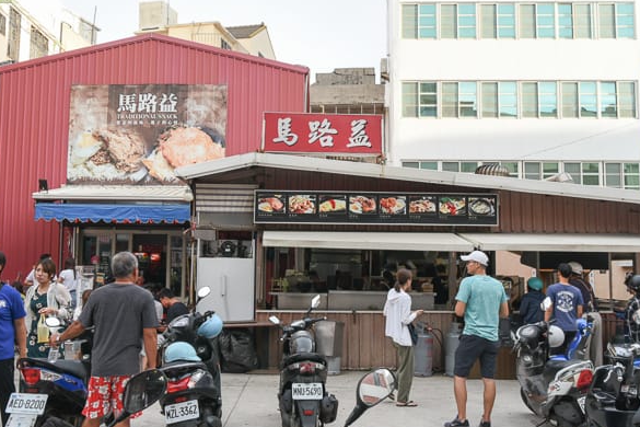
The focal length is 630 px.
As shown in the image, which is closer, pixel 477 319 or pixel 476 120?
pixel 477 319

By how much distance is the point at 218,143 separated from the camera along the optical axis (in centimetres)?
1571

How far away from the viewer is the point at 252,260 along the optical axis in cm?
1093

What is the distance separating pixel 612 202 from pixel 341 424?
682 centimetres

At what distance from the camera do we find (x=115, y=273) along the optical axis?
16.1ft

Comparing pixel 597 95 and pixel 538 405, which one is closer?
pixel 538 405

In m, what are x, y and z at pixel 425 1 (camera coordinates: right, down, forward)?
(3.85, -7.78, 23.32)

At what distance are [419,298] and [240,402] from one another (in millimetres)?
4020

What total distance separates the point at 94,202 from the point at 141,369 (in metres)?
9.43

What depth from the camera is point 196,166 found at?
1024 cm

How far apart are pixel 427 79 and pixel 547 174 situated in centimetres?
539

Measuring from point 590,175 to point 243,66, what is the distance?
13240 mm

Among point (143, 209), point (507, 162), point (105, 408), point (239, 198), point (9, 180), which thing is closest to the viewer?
point (105, 408)

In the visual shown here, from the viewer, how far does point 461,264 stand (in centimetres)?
1184

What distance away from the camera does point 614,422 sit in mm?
5564

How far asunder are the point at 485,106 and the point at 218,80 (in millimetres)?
10693

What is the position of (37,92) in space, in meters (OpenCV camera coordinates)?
(-7.20, -3.08, 15.88)

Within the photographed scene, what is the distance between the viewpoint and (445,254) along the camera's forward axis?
12236 millimetres

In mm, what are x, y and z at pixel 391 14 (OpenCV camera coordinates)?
(2787, -7799, 24892)

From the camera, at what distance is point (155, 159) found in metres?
15.6

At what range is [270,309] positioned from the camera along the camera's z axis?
35.5ft

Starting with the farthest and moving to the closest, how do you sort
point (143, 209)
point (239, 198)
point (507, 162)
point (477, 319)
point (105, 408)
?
point (507, 162), point (143, 209), point (239, 198), point (477, 319), point (105, 408)

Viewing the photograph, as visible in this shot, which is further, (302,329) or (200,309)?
(200,309)
